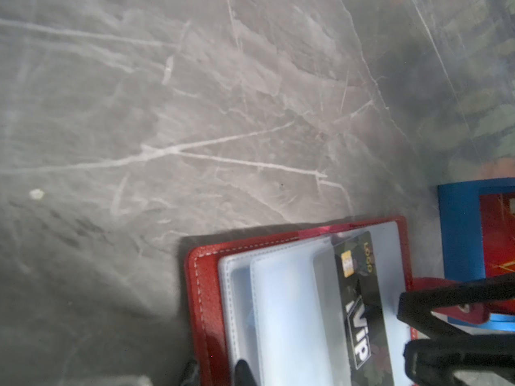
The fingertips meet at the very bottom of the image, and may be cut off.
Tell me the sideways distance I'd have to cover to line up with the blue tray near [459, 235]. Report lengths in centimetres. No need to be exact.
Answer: Right: 18 cm
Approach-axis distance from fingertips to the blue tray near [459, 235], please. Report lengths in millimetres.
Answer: About 118 mm
